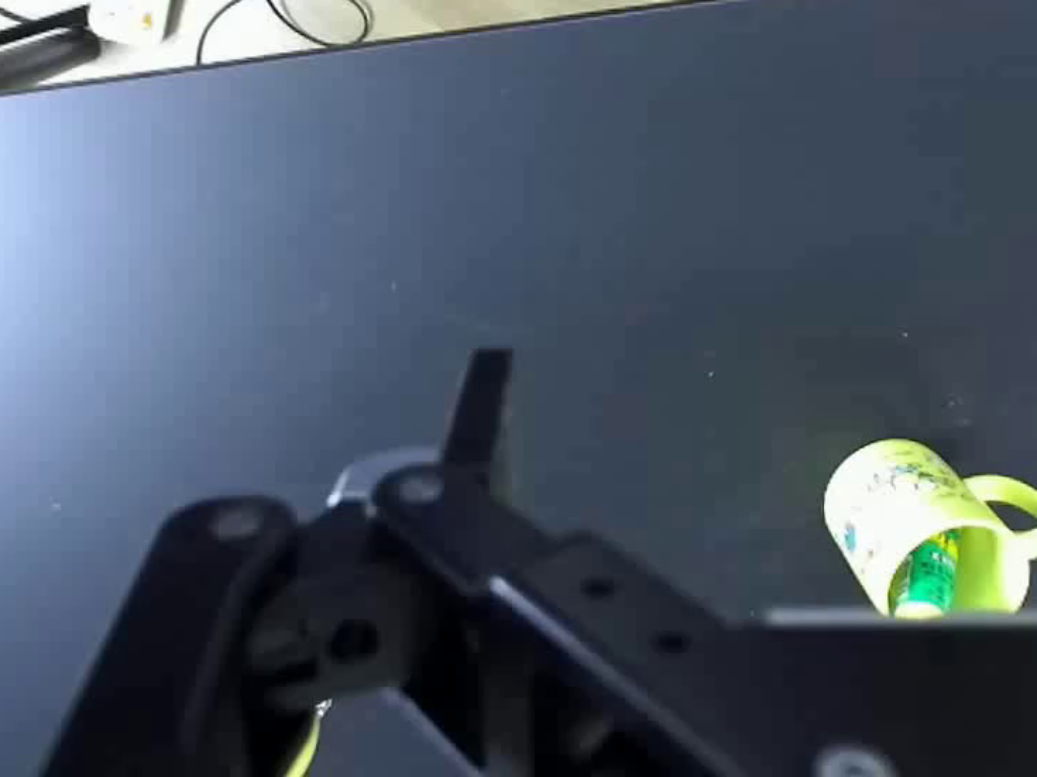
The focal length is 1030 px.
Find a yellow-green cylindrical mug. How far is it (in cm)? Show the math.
Position in the image: (900, 497)
Opposite edges: (824, 499), (1029, 575)
Size in pixels = √((1029 − 824)² + (575 − 499)²) = 219 px
Actual size ≈ 12.2 cm
Distance from the camera = focal length × actual size / size in pixels = 1030 × 12.2 / 219 = 57.4 cm
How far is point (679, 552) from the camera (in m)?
0.654
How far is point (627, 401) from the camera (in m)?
0.613
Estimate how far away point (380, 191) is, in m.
0.551
